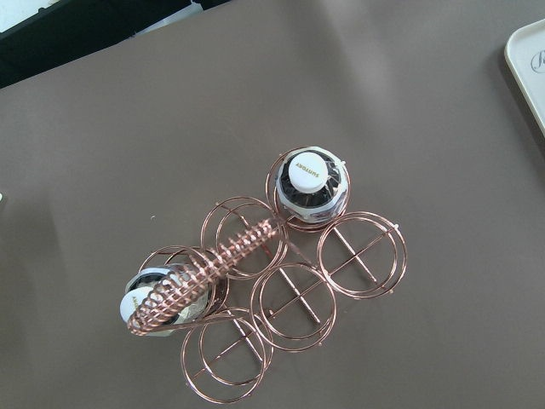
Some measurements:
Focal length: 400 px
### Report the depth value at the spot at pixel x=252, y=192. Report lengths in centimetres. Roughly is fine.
about 53 centimetres

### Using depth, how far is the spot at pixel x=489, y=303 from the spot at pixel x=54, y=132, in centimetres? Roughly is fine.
about 64 centimetres

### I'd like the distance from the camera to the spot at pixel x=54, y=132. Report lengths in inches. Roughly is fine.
about 23 inches

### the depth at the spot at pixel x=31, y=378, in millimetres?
about 538 millimetres

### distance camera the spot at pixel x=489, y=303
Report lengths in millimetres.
about 476 millimetres

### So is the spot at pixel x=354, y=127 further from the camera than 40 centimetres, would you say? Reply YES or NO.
YES

